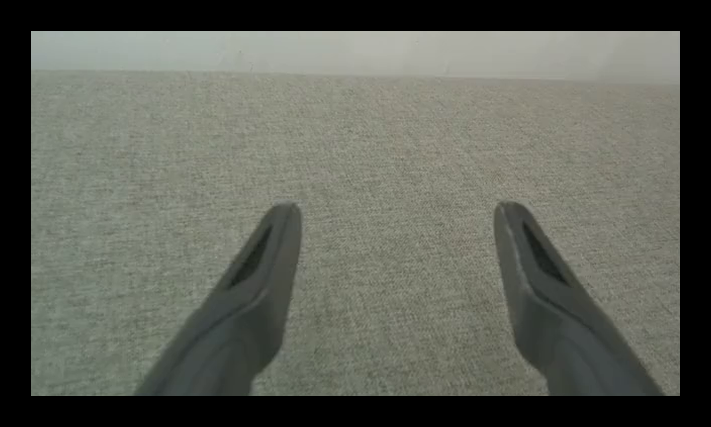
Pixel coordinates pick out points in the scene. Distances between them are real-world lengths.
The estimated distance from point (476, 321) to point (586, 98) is 0.17 m.
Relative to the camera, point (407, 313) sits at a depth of 0.15 m.
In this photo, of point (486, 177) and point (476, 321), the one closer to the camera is point (476, 321).
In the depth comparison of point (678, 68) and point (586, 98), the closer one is point (586, 98).
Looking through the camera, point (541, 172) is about 0.20 m away.
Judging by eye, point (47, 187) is 0.17 m from the camera.
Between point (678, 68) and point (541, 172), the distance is 0.46 m.
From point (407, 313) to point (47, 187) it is 0.12 m.
